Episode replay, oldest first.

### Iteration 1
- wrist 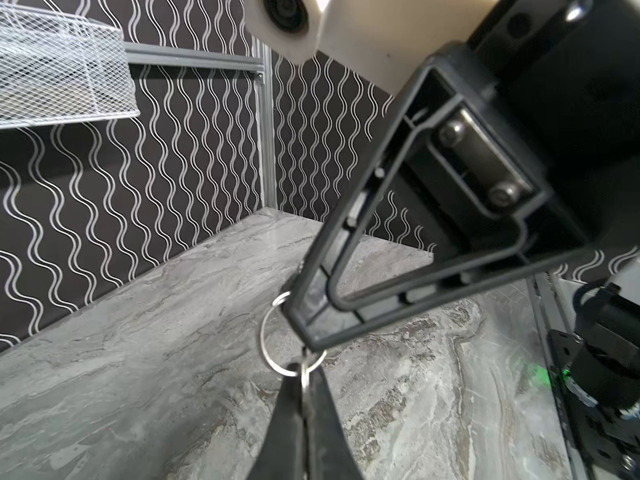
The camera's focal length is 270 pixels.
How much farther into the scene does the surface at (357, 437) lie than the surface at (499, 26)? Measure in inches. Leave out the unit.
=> 10.2
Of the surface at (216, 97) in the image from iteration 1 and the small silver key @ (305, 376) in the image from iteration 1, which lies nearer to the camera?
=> small silver key @ (305, 376) in the image from iteration 1
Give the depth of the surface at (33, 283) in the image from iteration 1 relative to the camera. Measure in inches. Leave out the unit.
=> 17.0

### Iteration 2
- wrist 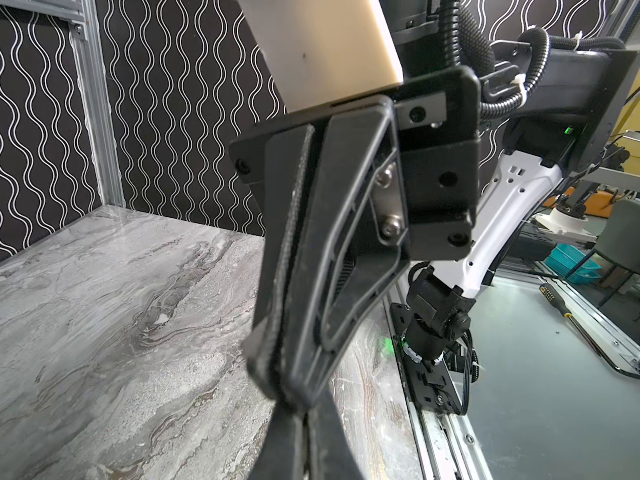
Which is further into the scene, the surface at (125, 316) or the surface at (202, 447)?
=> surface at (125, 316)
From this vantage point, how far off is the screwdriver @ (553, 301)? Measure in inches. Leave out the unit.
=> 27.8

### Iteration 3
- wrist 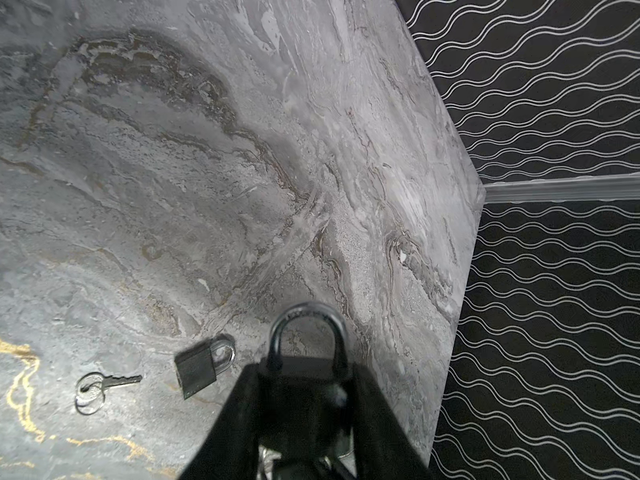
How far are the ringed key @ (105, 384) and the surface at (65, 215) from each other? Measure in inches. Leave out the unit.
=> 4.6

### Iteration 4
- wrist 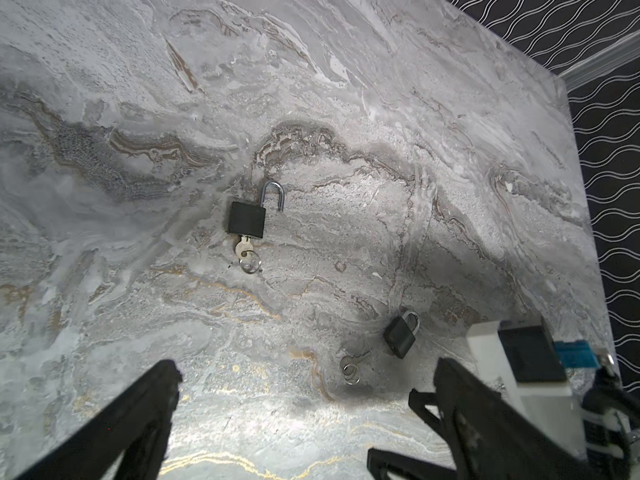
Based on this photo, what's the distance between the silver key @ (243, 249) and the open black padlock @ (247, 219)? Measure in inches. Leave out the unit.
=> 1.0
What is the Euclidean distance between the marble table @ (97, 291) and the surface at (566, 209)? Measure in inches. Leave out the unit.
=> 30.2
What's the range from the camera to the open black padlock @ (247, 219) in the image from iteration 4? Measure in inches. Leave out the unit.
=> 9.6
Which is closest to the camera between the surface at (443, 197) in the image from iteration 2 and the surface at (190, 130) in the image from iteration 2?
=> surface at (443, 197) in the image from iteration 2
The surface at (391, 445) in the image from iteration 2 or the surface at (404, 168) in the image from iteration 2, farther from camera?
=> surface at (391, 445) in the image from iteration 2
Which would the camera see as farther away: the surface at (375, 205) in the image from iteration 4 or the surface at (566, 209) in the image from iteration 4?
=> surface at (566, 209) in the image from iteration 4
